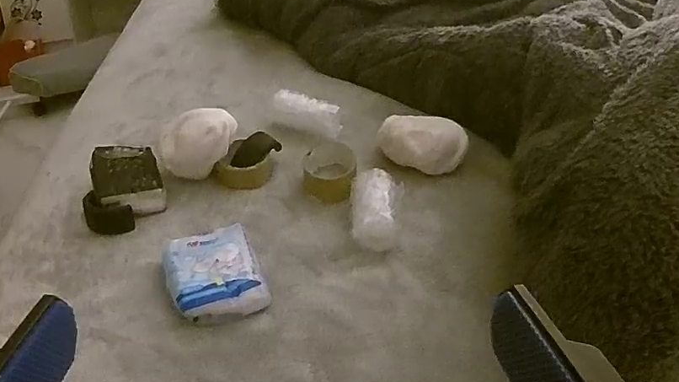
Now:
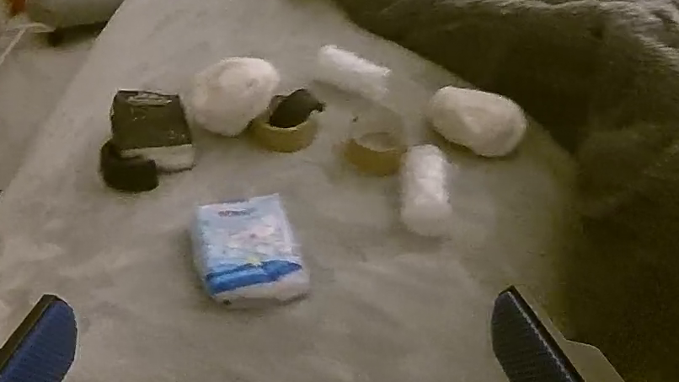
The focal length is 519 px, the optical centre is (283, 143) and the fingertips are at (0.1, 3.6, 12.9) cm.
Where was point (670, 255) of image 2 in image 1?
[587, 234]
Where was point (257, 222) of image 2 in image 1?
[221, 249]
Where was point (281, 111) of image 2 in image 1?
[241, 153]
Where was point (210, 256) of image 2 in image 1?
[179, 281]
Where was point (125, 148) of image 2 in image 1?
[104, 196]
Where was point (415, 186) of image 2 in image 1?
[363, 207]
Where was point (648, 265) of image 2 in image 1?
[568, 247]
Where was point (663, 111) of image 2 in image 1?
[582, 107]
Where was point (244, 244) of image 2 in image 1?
[210, 268]
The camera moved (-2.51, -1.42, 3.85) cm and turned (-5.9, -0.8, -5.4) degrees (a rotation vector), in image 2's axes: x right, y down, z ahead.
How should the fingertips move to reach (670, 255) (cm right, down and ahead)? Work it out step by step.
Same point in image 1: (587, 234)
Lens distortion: too large to triangulate
Depth ≈ 17.6 cm
Right of the camera ≈ 16.9 cm
Down from the camera ≈ 4.9 cm
From the fingertips = (right, down, depth) − fingertips = (16.9, 4.9, 17.6) − (0.1, 3.6, 12.9) = (16.8, 1.3, 4.7) cm
Would closing now pinch that exact spot? no
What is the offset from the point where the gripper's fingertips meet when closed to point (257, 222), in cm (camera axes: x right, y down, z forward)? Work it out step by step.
Same point in image 1: (221, 249)
Lens distortion: small
Without the rotation = (221, 249) rotated by (5.9, 0.8, 5.4) degrees = (222, 188)
Disparity in x = 222 − 257 = -35 px
Pixels from centre = 222 − 283 = -61 px
Depth = (focal length × move right − pixels from centre × move ahead) ÷ disparity = (519 × (-2.51) − (-61) × 3.85) ÷ (-35) = (-1302.69 − (-234.85)) ÷ (-35) = -1067.84 ÷ (-35) = 30.5 cm
Right of the camera = (x − centre x) × depth ÷ focal length = (257 − 283) × 30.5 ÷ 519 = -1.5 cm
Down from the camera = (y − centre y) × depth ÷ focal length = (222 − 143) × 30.5 ÷ 519 = 4.6 cm
From the fingertips = (right, down, depth) − fingertips = (-1.5, 4.6, 30.5) − (0.1, 3.6, 12.9) = (-1.6, 1.0, 17.6) cm
Would closing now pinch that exact spot? no
